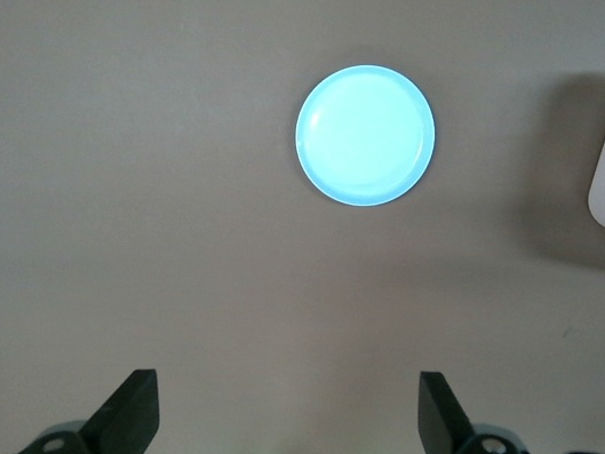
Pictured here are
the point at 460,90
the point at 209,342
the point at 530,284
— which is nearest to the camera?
the point at 460,90

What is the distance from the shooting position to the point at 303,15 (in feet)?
1.933

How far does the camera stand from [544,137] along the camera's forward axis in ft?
1.931

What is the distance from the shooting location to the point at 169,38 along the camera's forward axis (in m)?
0.611

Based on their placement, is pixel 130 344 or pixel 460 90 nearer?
pixel 460 90

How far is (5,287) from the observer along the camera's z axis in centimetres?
70.5

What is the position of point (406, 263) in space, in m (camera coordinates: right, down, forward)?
(0.151, 0.053, 0.639)

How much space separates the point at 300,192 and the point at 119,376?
0.419 meters

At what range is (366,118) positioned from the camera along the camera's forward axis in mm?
599

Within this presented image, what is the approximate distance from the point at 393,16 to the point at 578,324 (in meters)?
0.510

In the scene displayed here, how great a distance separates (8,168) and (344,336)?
1.841ft

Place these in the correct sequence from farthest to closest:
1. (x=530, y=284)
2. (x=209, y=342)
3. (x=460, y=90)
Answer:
(x=209, y=342) → (x=530, y=284) → (x=460, y=90)

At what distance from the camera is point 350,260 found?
2.118 feet

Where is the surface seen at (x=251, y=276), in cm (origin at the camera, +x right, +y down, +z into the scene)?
(-7.6, 7.3, 66.4)

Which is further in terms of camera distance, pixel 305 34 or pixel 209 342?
pixel 209 342

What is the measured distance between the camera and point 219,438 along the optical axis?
28.42 inches

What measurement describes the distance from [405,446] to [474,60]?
58.6cm

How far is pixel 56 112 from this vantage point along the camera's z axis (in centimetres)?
64.5

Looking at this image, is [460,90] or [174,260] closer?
[460,90]

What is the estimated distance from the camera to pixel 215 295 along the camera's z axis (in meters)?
0.675

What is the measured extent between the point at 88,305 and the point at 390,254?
1.550ft

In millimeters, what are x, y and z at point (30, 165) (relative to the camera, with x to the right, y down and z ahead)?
(-402, -91, 663)

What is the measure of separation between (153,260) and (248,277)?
146 millimetres
